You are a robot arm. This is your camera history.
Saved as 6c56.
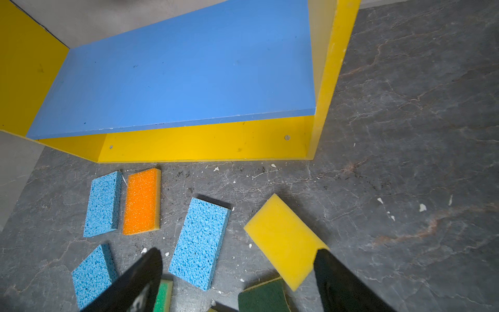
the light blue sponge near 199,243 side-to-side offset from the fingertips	left: 6.2 centimetres
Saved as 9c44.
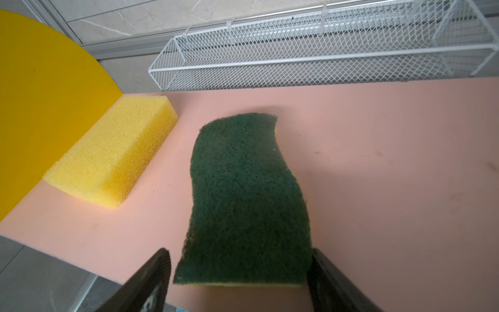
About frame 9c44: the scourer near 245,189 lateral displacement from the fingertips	right: 0.6 centimetres
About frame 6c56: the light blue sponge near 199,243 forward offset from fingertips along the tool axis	13.9 centimetres
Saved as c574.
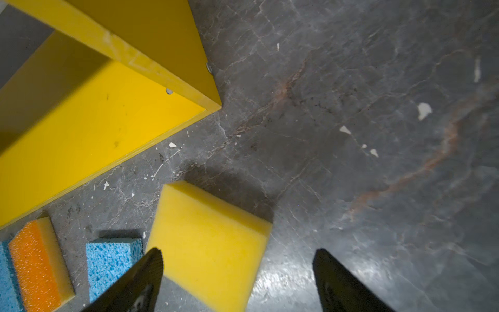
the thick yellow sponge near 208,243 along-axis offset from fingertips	3.3 centimetres
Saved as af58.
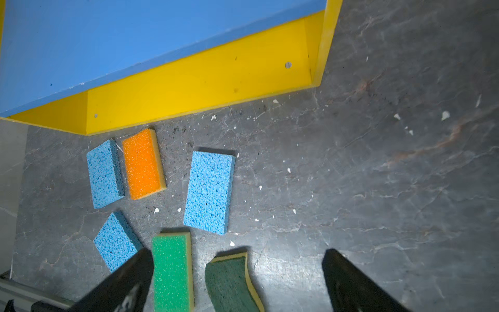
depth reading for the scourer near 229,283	25.3 centimetres
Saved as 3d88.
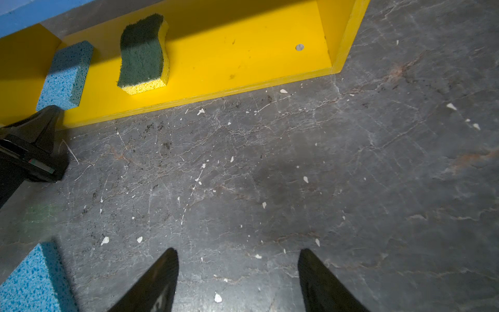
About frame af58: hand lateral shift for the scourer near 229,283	left: 1.0 centimetres
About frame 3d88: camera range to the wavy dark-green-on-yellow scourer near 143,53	24.7 centimetres
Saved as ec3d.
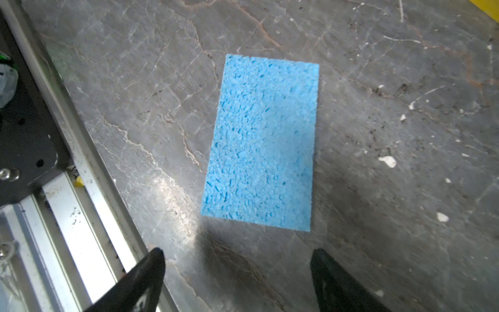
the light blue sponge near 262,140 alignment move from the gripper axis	right: 1.9 centimetres; up: 3.8 centimetres
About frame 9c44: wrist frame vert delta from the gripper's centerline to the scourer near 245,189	up: 2.4 centimetres
